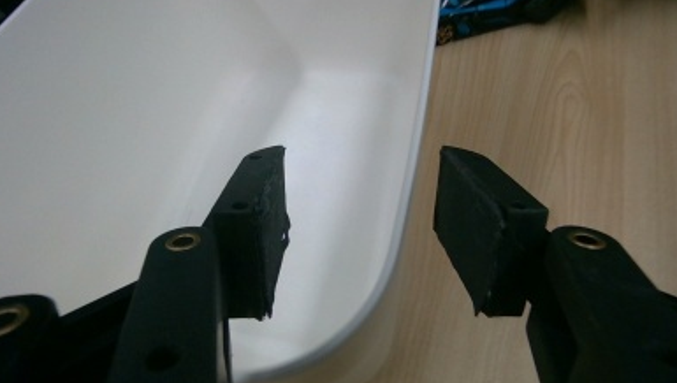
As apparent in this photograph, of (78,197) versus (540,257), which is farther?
(78,197)

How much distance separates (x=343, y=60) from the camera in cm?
31.9

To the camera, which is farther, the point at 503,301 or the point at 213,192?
the point at 213,192

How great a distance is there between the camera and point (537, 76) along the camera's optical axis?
302mm

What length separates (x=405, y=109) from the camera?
11.56 inches

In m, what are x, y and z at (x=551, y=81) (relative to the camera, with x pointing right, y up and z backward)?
(0.167, 0.086, -0.298)

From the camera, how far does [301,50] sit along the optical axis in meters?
0.326

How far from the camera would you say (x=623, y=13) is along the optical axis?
12.78 inches

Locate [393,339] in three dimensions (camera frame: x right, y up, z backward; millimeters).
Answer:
(31, -84, -216)

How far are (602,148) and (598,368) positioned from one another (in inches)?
10.15

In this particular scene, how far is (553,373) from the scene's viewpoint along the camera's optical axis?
0.231ft

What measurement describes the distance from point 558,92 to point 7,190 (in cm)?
35.5

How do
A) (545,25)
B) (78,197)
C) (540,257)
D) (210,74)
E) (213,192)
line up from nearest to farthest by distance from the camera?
(540,257) < (78,197) < (213,192) < (210,74) < (545,25)

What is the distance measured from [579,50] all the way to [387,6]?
16.8 centimetres

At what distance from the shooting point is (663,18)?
0.315 meters

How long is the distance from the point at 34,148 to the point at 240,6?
180 mm

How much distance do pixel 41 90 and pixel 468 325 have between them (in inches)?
10.24

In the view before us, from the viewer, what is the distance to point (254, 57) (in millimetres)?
326

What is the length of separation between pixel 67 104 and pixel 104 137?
0.090 ft

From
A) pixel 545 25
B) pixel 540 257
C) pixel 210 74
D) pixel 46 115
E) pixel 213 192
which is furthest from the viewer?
pixel 545 25

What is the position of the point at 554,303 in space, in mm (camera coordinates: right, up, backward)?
(43, -22, -75)

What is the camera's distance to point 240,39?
0.314 metres

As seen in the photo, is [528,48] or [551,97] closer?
[551,97]
